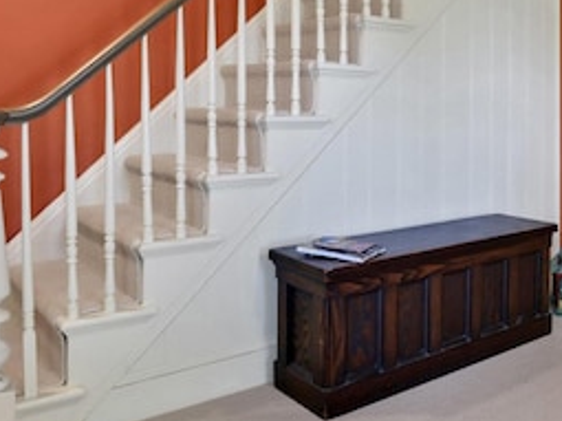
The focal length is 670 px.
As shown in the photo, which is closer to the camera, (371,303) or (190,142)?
(371,303)

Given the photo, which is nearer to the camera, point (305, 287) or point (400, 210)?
point (305, 287)

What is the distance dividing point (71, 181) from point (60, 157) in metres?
0.85

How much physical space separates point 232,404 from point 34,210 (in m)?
1.17

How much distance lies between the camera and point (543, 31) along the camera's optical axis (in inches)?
131

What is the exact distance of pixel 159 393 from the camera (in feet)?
8.16

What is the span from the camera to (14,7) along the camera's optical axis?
2.87m

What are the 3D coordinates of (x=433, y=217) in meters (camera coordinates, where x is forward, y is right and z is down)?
(3.06, 0.71, 0.03)

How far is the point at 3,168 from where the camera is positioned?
290 centimetres

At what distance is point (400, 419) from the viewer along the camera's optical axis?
2.31 metres

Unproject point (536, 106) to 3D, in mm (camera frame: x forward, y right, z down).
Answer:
(3376, 1372, -547)

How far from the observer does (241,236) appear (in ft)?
8.35

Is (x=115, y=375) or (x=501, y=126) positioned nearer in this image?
(x=115, y=375)

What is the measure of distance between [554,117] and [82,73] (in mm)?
2450

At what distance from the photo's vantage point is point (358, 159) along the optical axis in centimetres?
279

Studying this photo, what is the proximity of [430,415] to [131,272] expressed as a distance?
1.13m

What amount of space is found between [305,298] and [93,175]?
1193 mm

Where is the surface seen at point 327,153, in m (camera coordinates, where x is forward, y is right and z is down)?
(2.70, 0.19, -0.23)

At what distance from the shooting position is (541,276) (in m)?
2.89

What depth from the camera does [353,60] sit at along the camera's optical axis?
2795 mm

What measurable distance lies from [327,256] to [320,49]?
0.85 metres
